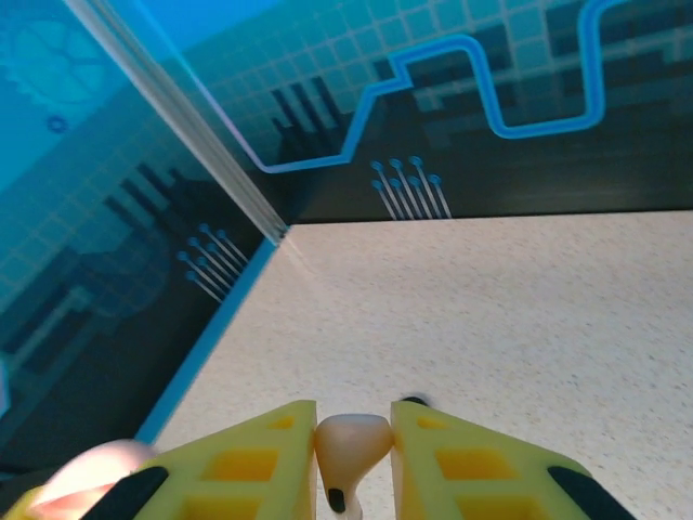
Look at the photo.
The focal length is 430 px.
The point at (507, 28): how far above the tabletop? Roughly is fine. Its height is 11 inches.
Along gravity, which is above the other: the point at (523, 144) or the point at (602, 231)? The point at (523, 144) is higher.
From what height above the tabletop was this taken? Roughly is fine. The camera is at 19 inches.
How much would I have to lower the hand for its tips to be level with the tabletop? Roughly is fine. The tips are 16 inches up.
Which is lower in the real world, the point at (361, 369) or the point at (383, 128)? It's the point at (361, 369).
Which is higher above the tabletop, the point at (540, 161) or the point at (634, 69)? It's the point at (634, 69).
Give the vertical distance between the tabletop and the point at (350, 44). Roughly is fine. Its height is 13 inches.
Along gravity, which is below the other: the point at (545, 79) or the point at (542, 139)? It's the point at (542, 139).
